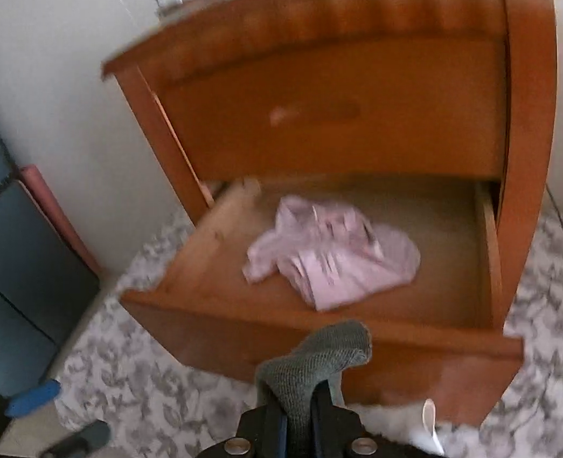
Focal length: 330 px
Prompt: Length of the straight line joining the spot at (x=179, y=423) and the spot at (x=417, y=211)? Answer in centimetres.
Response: Estimated: 50.4 cm.

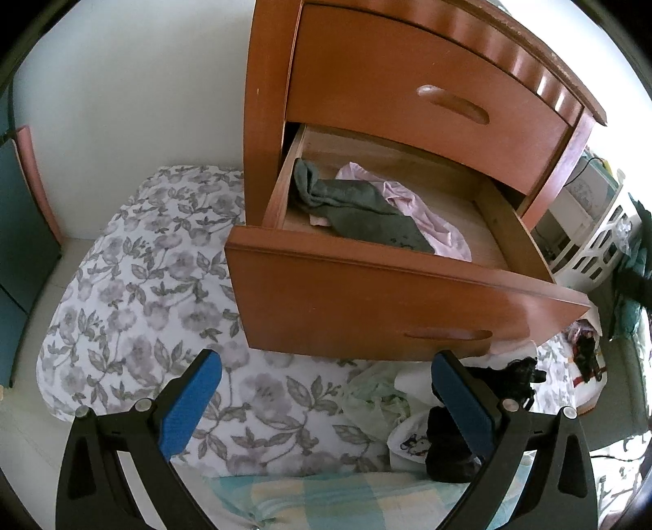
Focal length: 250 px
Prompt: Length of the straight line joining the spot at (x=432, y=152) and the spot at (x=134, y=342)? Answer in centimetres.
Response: Estimated: 52.7 cm.

